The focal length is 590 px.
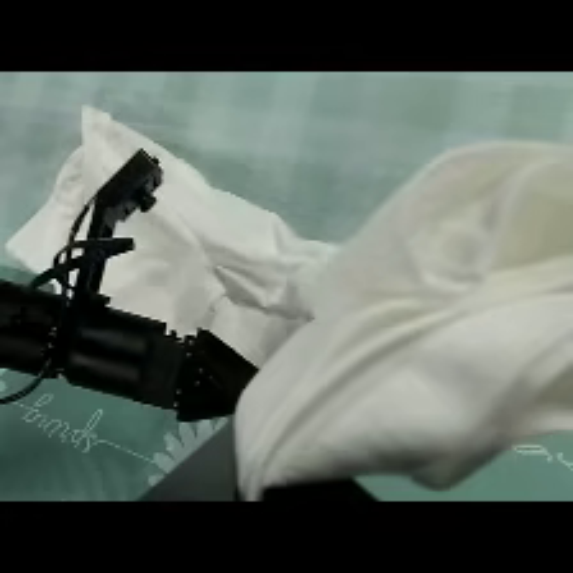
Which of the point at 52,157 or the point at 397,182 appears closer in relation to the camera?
the point at 397,182

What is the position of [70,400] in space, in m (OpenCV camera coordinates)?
(-0.173, 0.080, 0.569)

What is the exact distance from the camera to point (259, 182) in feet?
1.675

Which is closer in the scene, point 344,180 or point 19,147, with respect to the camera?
point 344,180

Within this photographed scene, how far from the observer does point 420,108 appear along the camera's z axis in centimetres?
45.9

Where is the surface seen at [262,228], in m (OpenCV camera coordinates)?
(0.011, -0.075, 0.491)

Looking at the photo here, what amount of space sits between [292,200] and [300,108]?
0.080 m

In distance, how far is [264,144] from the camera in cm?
51.2

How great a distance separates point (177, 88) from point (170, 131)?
1.64 inches

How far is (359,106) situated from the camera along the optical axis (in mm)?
480

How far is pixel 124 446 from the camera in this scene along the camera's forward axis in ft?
1.779

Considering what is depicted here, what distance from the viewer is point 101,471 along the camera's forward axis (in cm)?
54.4

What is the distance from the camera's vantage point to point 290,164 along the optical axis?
0.500 m

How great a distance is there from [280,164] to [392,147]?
96 millimetres

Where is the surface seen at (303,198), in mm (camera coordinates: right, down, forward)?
(46, -101, 493)

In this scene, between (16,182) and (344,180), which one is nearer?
(344,180)

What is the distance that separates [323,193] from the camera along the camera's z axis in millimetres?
486

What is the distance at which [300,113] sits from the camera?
0.500 m

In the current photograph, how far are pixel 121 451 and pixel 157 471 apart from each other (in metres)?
0.041

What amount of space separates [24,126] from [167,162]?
20.3cm

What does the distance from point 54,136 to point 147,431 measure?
322mm
